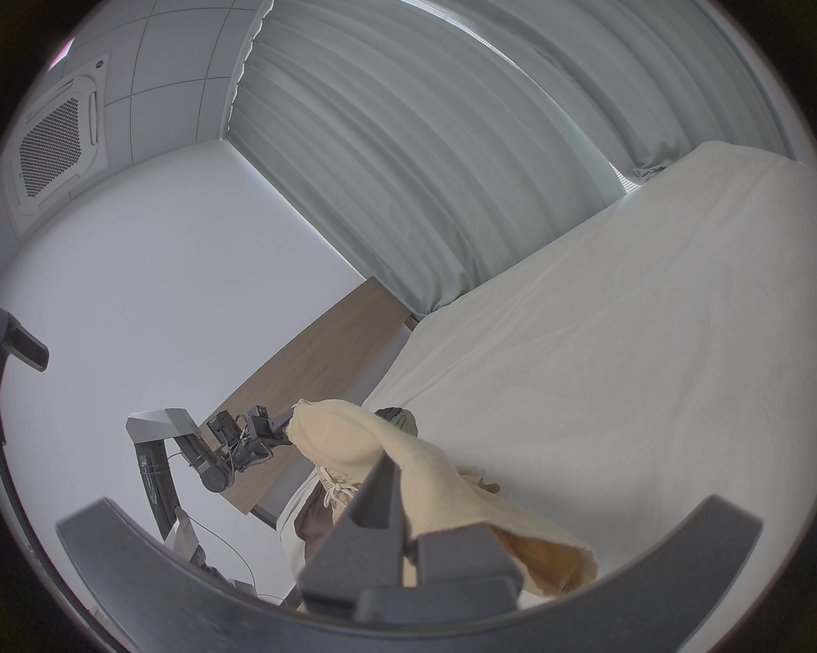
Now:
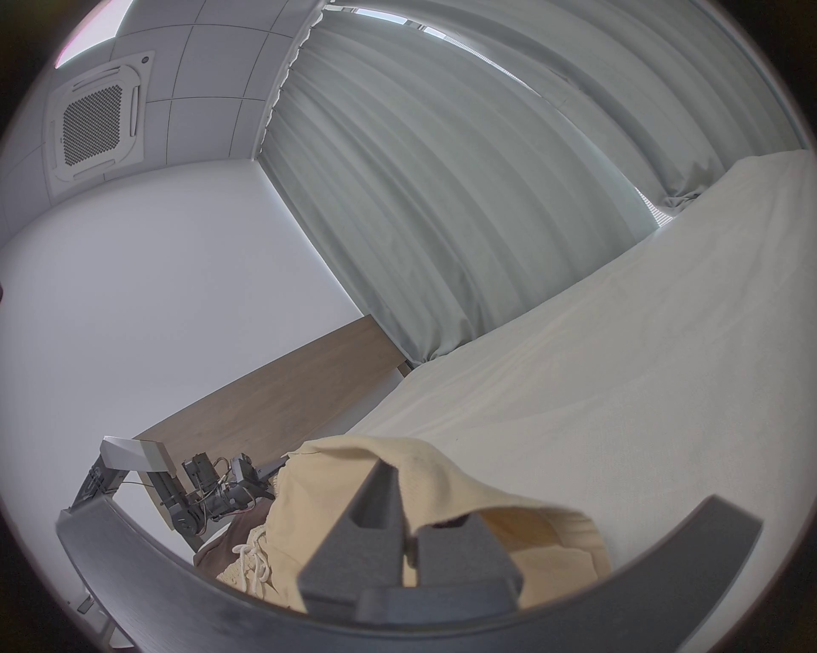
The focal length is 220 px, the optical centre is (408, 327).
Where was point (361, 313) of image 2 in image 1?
[363, 276]
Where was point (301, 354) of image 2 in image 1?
[322, 323]
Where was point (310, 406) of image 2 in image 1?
[341, 367]
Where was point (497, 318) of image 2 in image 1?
[491, 269]
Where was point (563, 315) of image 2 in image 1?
[549, 267]
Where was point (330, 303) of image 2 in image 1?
[331, 272]
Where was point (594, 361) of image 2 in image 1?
[575, 300]
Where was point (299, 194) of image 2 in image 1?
[282, 169]
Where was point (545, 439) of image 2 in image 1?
[552, 346]
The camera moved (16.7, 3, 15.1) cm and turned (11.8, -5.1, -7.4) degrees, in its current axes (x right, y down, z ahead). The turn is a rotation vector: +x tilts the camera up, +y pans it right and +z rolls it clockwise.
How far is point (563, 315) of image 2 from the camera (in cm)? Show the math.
Match in image 1: (549, 267)
Lens distortion: too large to triangulate
Depth by eye: about 53.4 cm
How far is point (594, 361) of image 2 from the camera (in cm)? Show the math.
Match in image 1: (575, 300)
Lens distortion: too large to triangulate
Depth by eye: about 27.5 cm
